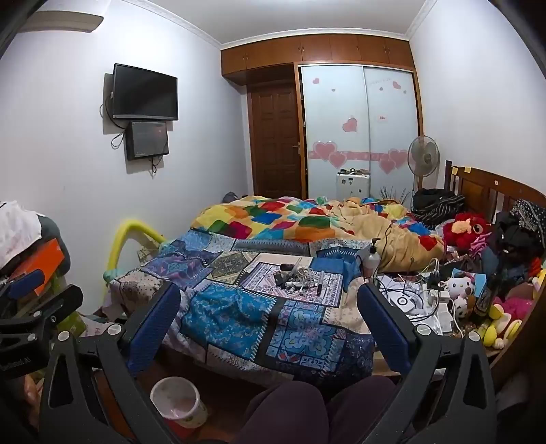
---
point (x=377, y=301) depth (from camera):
0.3 ft
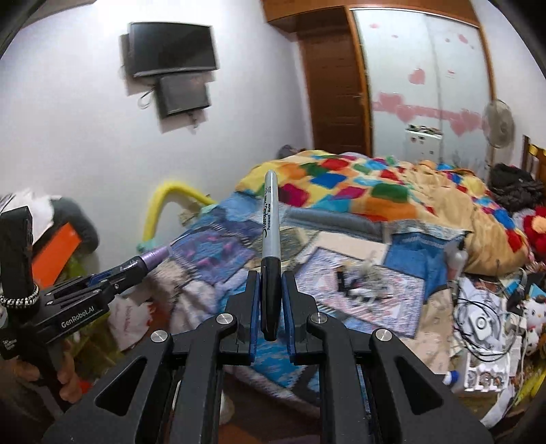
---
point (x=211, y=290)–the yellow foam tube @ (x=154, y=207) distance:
3.1 ft
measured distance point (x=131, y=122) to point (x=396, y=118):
7.5 ft
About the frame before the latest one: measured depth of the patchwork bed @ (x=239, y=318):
1.9 ft
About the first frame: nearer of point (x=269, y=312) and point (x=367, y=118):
Point (x=269, y=312)
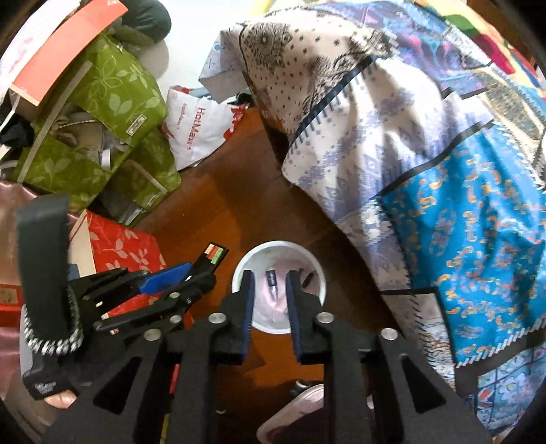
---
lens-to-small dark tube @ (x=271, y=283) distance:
1.8 ft
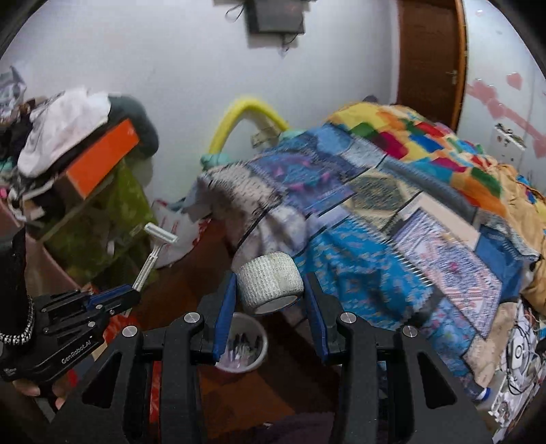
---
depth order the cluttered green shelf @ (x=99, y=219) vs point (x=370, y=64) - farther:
Point (x=370, y=64)
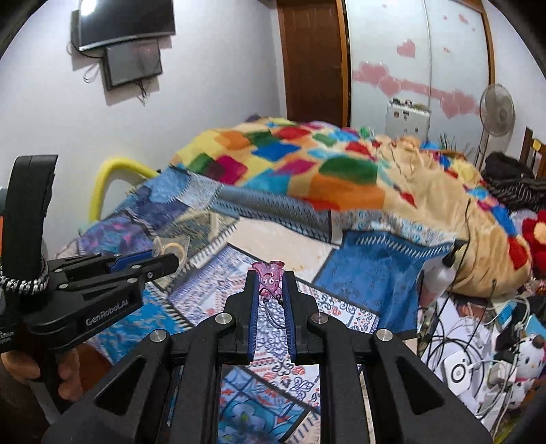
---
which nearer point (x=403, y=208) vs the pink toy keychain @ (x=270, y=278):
The pink toy keychain @ (x=270, y=278)
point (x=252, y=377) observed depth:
0.7 ft
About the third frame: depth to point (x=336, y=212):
0.8 ft
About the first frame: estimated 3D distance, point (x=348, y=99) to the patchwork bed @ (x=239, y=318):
8.2 ft
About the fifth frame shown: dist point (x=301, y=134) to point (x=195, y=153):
1.5 ft
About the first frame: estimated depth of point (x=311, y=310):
1.8 ft
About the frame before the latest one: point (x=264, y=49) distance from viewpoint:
3.1 ft
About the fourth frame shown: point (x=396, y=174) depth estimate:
2.0 ft
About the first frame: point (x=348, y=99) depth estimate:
6.6 ft
